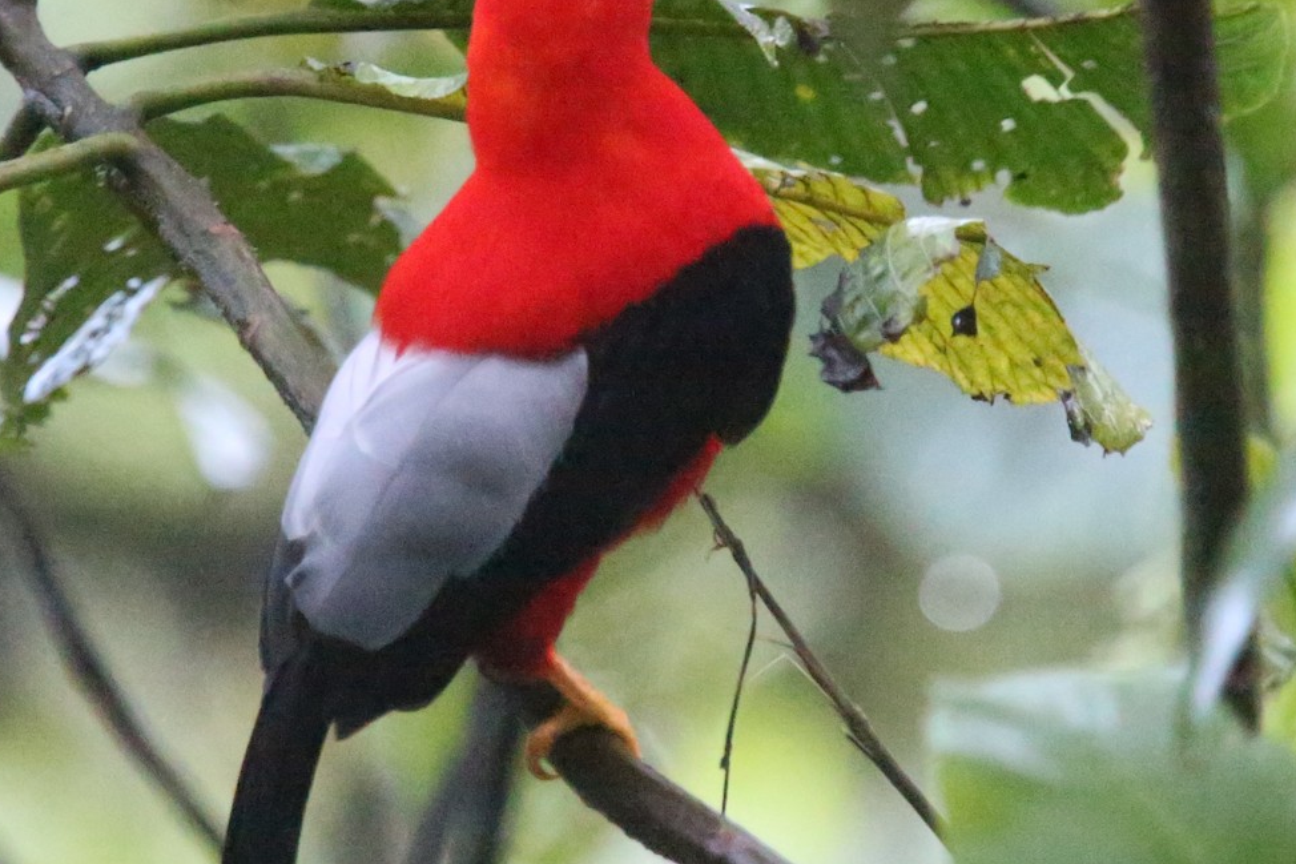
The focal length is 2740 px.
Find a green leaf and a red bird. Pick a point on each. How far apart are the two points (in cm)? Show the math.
Green leaf: pixel (918, 85), depth ≈ 73.2 cm
Red bird: pixel (527, 341), depth ≈ 70.2 cm
Difference in the image plane ≈ 12.3 cm
Depth difference = 73.2 - 70.2 = 3.0 cm
Total distance = √(difference in the image plane² + depth difference²) = √(12.3² + 3.0²) = 12.7 cm
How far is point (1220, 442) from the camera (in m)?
0.495
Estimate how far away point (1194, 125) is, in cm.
46.7
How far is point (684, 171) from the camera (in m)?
0.702
